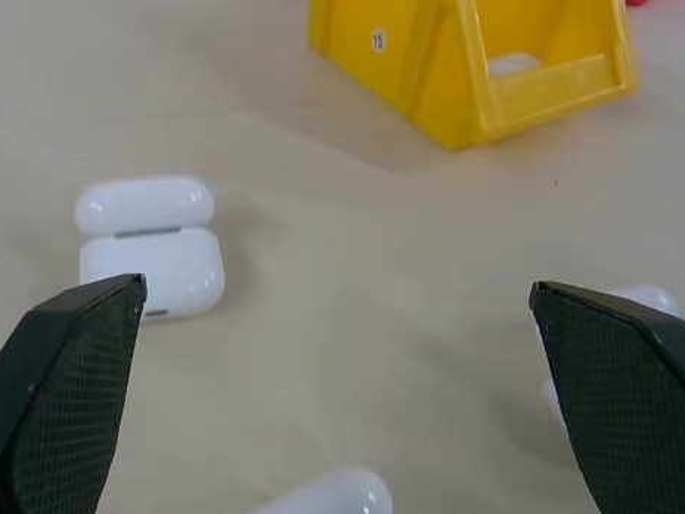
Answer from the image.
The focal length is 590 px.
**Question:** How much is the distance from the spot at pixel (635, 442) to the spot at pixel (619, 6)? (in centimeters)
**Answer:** It's about 30 centimeters.

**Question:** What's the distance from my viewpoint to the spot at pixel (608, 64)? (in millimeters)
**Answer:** Around 318 millimeters.

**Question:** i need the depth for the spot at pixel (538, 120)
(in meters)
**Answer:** Somewhere near 0.29 meters.

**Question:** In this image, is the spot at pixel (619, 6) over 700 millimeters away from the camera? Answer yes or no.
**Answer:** no

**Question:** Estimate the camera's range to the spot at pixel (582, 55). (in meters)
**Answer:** Somewhere near 0.33 meters.

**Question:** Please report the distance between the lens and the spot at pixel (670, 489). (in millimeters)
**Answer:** Estimated at 70 millimeters.

